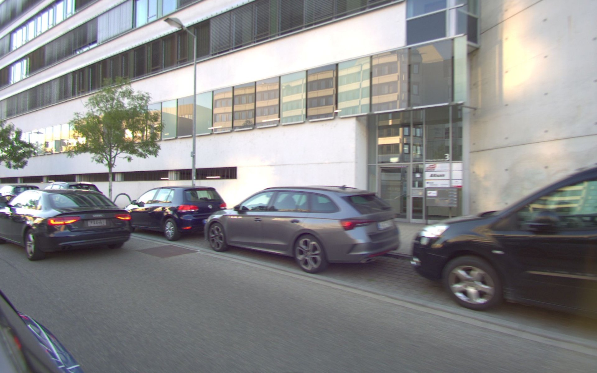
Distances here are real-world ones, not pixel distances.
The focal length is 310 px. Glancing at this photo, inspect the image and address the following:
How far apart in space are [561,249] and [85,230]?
6.96 metres

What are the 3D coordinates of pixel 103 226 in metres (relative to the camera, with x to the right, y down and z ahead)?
(-3.60, 0.76, 5.86)

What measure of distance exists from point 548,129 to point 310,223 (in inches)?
314

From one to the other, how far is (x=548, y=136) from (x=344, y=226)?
303 inches

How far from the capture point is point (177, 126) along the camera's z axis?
1778 centimetres

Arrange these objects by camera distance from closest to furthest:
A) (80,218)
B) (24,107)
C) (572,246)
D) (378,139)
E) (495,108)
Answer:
1. (572,246)
2. (80,218)
3. (495,108)
4. (378,139)
5. (24,107)

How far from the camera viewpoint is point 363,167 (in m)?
12.6

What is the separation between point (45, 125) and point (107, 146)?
65.5 feet

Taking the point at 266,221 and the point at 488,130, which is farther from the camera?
the point at 488,130

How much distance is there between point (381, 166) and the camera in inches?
504

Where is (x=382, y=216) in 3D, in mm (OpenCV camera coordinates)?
(1430, 484, 4983)

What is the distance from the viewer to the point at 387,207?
5369 mm

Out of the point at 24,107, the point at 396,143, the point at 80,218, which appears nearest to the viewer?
the point at 80,218

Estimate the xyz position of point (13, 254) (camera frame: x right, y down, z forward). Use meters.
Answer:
(-6.12, 1.47, 6.77)

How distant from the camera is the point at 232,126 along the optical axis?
15174 millimetres

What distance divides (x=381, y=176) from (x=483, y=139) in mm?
3775

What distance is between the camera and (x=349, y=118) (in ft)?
39.7

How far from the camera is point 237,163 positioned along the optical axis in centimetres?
1500

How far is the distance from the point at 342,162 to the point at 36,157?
2822 cm

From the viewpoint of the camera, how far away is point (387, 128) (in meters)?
16.0

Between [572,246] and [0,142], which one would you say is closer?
[572,246]

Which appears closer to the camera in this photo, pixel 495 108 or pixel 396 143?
pixel 495 108

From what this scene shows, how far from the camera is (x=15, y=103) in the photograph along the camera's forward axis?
29194 millimetres
